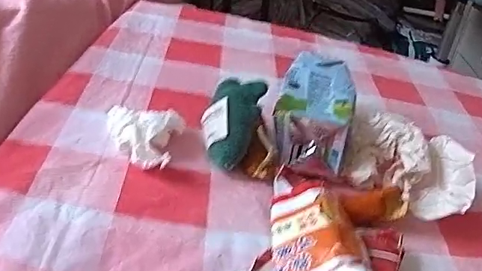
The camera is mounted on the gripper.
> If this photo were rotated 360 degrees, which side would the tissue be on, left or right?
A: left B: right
A
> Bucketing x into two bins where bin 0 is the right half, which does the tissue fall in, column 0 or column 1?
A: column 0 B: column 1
B
